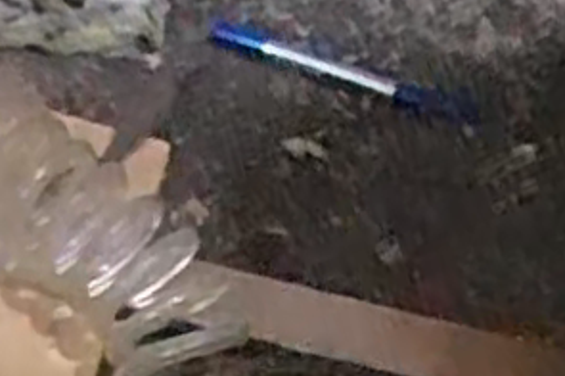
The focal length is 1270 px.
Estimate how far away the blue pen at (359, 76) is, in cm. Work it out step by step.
Edge pixels: (209, 31), (478, 117)
Actual size parallel to the image plane ≈ 13.8 cm
Size in the image = √((478 - 209)² + (117 - 31)²) = 282 px
Depth = focal length · actual size / size in the image = 1270 · 13.8 / 282 = 62.1 cm
